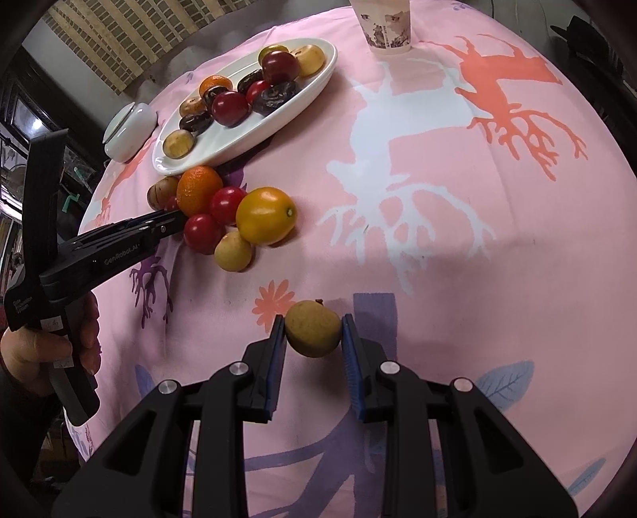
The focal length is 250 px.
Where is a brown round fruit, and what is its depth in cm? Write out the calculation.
Position in the image: (313, 329)
Opposite edges: (285, 330), (341, 327)
Size in pixels = sqrt((341 - 285)^2 + (330 - 327)^2) = 56 px
Real size: about 2.6 cm
Distance from the camera = focal length * real size / size in pixels = 250 * 2.6 / 56 = 11.6 cm
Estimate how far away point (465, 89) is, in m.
0.141
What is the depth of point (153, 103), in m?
0.462
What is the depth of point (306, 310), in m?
0.111
